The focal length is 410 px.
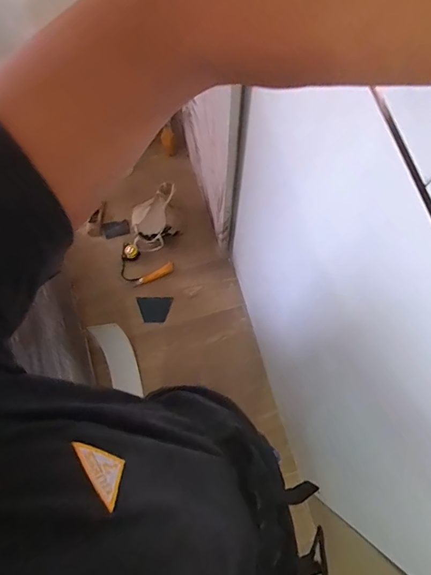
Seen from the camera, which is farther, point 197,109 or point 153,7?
point 197,109

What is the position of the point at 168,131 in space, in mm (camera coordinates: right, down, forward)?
(-201, -662, 1731)

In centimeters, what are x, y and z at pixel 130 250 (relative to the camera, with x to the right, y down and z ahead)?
(-33.9, -14.7, 163.1)

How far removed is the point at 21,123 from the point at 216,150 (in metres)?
1.225

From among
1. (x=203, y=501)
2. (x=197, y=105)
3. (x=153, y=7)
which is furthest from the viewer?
(x=197, y=105)

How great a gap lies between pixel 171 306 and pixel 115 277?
0.825 feet

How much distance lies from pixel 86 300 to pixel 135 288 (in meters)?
0.192

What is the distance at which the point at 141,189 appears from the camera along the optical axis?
5.442ft

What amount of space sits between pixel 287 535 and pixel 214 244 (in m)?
1.240

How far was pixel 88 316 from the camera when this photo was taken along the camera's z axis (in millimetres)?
1576

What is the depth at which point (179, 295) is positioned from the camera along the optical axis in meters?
1.620

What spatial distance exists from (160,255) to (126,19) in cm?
146.4

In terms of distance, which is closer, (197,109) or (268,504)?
(268,504)

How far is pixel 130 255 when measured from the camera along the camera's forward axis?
163.3 centimetres

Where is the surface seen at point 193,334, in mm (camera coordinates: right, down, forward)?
(-85, 182, 1567)

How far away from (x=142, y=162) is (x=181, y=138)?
0.693 ft

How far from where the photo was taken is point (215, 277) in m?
1.625

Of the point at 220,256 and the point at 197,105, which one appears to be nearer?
the point at 197,105

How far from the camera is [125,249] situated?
5.381 feet

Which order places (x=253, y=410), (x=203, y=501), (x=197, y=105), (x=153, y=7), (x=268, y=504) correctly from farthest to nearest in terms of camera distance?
1. (x=253, y=410)
2. (x=197, y=105)
3. (x=268, y=504)
4. (x=203, y=501)
5. (x=153, y=7)

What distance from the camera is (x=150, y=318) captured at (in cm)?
159.2

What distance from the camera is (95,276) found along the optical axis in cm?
161.1

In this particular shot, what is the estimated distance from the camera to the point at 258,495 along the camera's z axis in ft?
1.476
